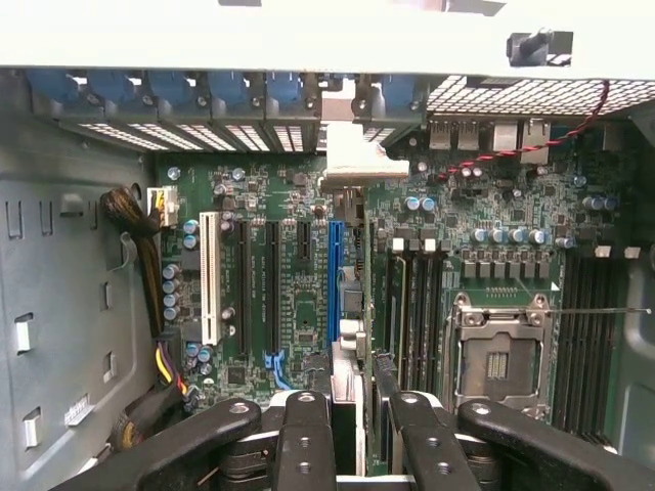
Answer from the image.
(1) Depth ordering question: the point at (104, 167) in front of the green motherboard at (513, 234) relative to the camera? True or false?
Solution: true
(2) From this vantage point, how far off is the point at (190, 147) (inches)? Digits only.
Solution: 9.2
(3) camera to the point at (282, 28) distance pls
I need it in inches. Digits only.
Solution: 4.4
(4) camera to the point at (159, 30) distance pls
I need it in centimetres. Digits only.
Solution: 10.9
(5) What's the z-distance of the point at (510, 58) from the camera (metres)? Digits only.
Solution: 0.115
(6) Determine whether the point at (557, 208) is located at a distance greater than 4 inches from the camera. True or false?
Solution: true
